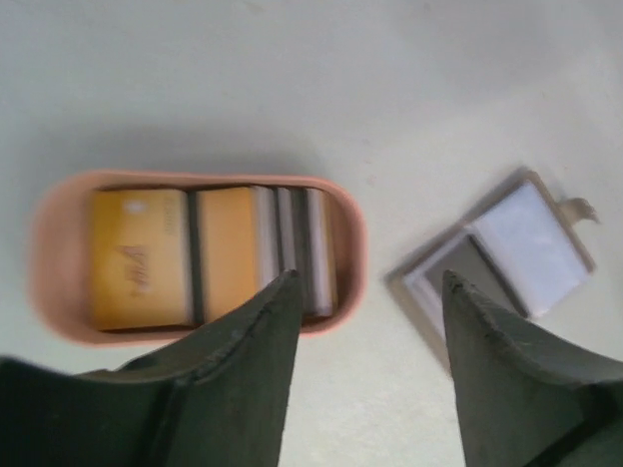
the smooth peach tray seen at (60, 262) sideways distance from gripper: 19.2 cm to the left
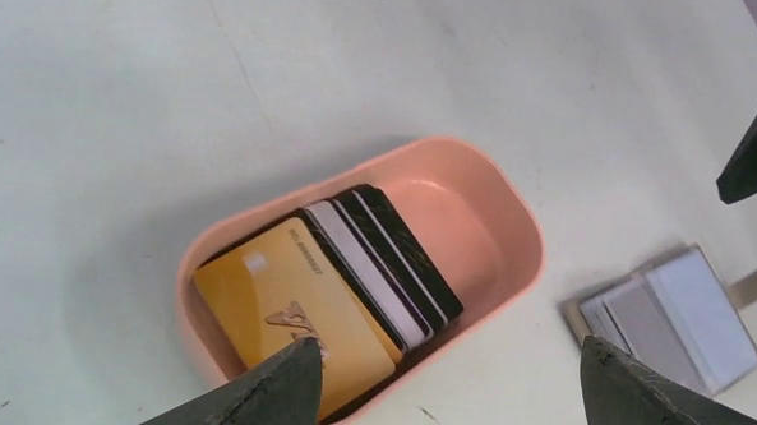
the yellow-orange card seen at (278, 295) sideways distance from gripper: 7.7 cm to the left
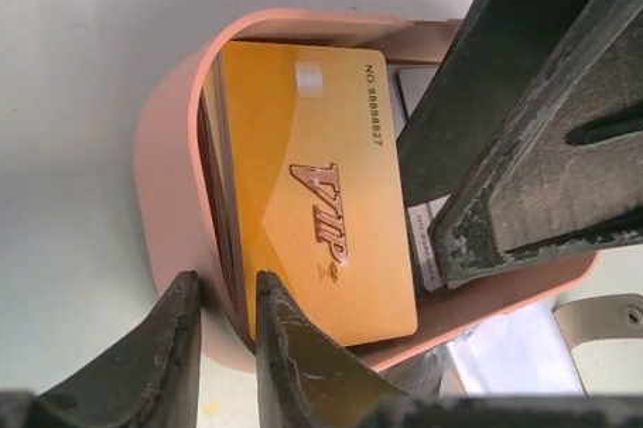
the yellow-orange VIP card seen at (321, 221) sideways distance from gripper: 2.6 cm to the right
